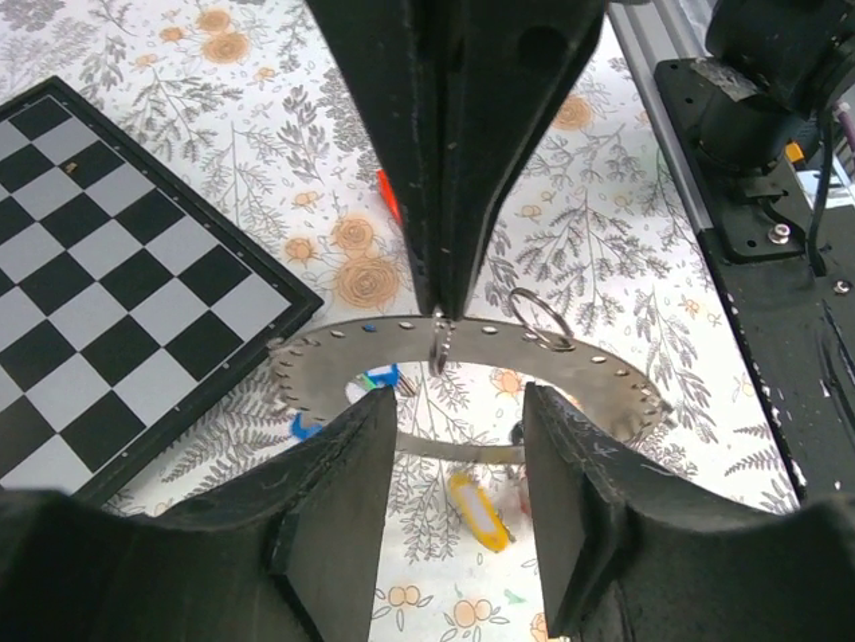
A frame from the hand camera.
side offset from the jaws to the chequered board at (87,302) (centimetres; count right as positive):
-23.5
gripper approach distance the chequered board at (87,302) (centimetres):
16.1
